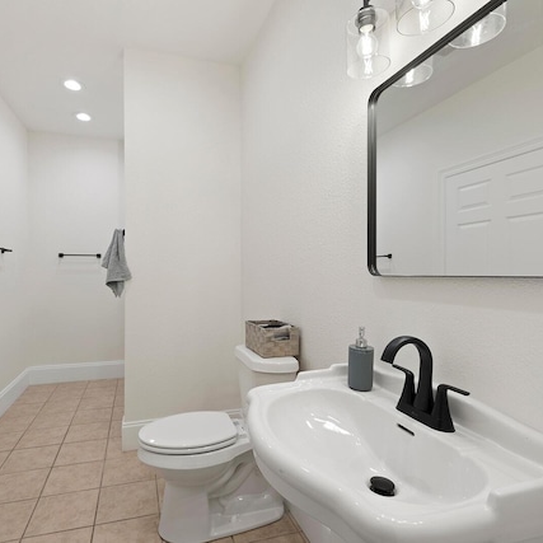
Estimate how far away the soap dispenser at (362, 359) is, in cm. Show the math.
Edge pixels: (360, 326), (360, 392)
Real size ≈ 20.6 cm
Size in the image = 392 − 326 = 66 px
Focal length ≈ 340 px
Depth = focal length × real size / size in the image = 340 × 20.6 / 66 = 106.1 cm
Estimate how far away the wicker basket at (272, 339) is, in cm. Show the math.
Edge pixels: (245, 339), (300, 339)
Real size ≈ 26.8 cm
Size in the image = 300 − 245 = 55 px
Depth = focal length × real size / size in the image = 340 × 26.8 / 55 = 165.7 cm
